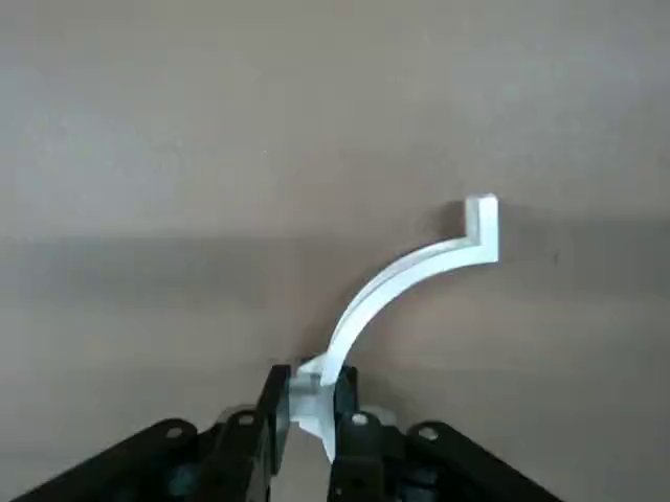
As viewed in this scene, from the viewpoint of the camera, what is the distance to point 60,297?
16.6 cm

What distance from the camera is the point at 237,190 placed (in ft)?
0.514

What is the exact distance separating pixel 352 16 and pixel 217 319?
0.126 meters

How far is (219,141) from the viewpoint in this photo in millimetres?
155

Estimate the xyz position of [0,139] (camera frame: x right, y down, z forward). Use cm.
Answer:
(-13.0, -4.5, 15.6)

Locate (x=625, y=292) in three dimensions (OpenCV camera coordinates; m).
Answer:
(0.109, 0.013, 0.152)

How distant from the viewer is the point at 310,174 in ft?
0.506

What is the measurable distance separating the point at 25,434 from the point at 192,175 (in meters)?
0.132

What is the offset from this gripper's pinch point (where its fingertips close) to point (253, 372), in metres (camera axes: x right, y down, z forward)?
(-0.025, -0.003, 0.009)

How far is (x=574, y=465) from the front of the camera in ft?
0.529

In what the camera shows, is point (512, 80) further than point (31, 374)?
No

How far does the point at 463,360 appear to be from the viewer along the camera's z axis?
0.159 meters

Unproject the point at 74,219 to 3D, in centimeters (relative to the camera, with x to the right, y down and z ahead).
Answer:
(-10.5, -1.5, 16.2)

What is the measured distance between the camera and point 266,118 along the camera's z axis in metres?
0.153

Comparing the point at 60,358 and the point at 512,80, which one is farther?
the point at 60,358

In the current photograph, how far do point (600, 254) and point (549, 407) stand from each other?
0.063 metres

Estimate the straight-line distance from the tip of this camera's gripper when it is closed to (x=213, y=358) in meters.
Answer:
0.044

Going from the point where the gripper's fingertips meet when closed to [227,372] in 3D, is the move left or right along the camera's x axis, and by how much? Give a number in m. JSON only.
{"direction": "left", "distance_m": 0.036}

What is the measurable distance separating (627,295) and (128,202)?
196mm

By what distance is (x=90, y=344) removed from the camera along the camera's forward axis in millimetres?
164

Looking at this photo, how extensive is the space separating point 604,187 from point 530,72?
50mm

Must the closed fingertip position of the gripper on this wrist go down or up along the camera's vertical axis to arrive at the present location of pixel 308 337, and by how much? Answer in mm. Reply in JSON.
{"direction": "up", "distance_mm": 19}

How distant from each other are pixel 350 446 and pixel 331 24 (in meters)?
0.140

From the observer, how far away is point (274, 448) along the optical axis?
0.386 ft
